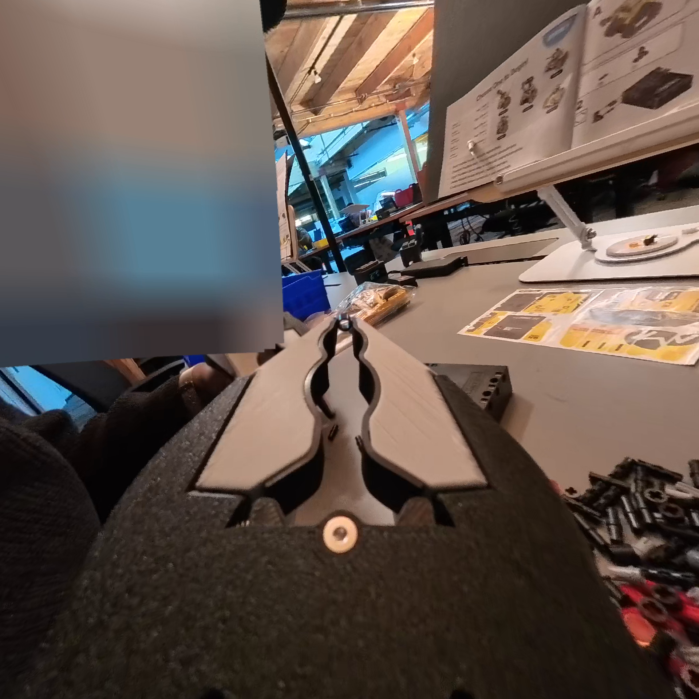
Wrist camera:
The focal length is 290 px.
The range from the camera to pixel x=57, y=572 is 18 centimetres.
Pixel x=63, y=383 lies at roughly 93 centimetres from the camera.
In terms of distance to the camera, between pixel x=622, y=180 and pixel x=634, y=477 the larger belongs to pixel x=622, y=180.
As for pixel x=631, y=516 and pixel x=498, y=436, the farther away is pixel x=631, y=516.
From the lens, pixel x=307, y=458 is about 7 centimetres away.
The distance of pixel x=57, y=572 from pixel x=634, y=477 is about 34 centimetres.
